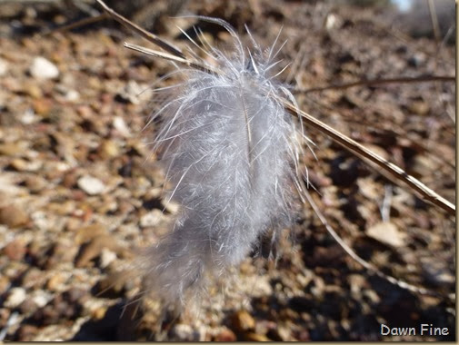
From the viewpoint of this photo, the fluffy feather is eleven centimetres away.
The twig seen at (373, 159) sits ten centimetres from the camera.
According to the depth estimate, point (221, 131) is eleven centimetres from the camera.
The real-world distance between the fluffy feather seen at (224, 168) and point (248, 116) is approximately one centimetre.
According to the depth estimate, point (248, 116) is eleven centimetres from the camera.
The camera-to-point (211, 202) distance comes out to eleven centimetres.
